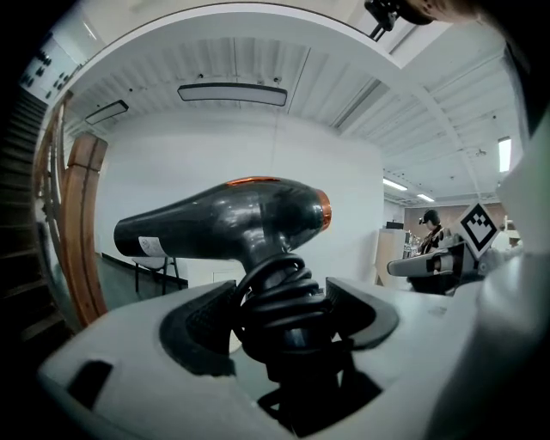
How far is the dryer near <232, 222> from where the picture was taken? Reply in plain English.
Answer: Its depth is about 10.4 cm.
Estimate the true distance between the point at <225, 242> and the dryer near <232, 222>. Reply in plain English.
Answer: Straight line: 1.9 cm.
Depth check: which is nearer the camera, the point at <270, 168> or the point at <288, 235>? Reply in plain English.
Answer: The point at <288, 235> is nearer.
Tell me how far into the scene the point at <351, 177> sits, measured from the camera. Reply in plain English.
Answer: That's 177.1 cm.
